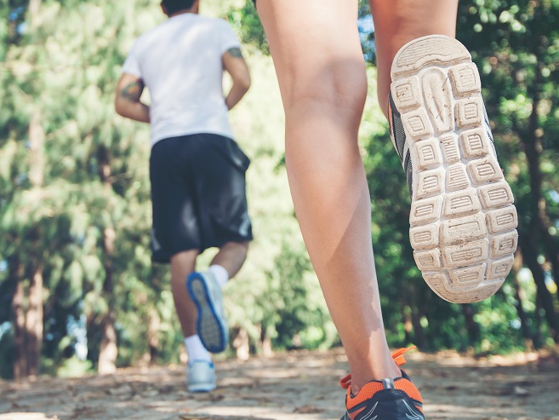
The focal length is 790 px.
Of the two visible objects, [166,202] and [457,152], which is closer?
[457,152]

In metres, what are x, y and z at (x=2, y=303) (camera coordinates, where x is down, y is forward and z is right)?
(1.50, 12.47, -4.43)

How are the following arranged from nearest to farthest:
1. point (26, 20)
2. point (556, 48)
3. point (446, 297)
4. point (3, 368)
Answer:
1. point (446, 297)
2. point (556, 48)
3. point (26, 20)
4. point (3, 368)

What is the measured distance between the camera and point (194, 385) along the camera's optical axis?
324 centimetres

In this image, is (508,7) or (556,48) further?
(556,48)

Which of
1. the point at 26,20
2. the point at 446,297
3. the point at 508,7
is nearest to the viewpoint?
the point at 446,297

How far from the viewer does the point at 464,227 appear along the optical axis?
1.37m

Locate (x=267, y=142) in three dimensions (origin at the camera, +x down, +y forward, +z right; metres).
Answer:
(-1.24, 14.49, -0.22)

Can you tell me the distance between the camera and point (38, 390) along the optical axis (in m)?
3.71

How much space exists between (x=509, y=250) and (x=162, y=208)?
2.23 metres

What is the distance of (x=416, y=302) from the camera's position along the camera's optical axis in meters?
14.3

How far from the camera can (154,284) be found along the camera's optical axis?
13.1 meters

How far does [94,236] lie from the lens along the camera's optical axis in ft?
35.5

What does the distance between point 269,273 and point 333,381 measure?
451 inches

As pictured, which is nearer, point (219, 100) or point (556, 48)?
point (219, 100)

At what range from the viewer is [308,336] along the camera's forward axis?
25521 mm

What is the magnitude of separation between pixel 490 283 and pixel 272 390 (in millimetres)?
1985

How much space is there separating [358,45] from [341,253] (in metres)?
0.45

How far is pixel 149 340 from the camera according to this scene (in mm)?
13740

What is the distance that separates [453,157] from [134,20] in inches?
387

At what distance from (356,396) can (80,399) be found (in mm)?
1734

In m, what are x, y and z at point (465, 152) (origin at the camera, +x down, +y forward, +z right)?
(-0.11, 1.44, 0.34)

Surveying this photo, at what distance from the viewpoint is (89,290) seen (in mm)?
11826
